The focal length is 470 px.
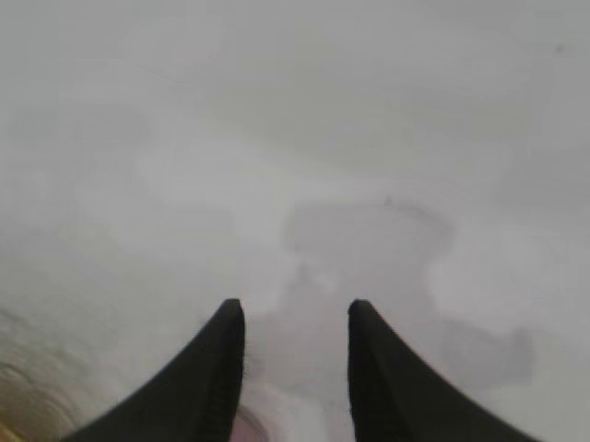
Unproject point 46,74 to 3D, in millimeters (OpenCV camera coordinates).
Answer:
(-158, -86, 301)

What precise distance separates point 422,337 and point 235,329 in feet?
0.550

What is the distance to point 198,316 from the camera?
0.271m

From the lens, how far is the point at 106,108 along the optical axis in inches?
11.47

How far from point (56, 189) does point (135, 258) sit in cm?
6.6

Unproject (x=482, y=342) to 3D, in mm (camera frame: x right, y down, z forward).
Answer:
(93, 66, 240)

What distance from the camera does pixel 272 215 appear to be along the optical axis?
0.265 meters

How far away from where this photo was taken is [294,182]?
26.6cm

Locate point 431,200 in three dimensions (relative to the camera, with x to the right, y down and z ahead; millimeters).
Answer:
(71, -6, 253)

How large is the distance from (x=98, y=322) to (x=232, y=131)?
13.9 centimetres

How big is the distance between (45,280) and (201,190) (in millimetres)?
112

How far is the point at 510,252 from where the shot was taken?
0.243m

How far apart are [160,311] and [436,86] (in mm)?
201

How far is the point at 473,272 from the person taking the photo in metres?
0.245

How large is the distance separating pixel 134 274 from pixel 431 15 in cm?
22.5

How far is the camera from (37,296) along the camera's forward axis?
11.42 inches

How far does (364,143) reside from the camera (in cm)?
26.2

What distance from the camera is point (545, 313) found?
0.778 feet
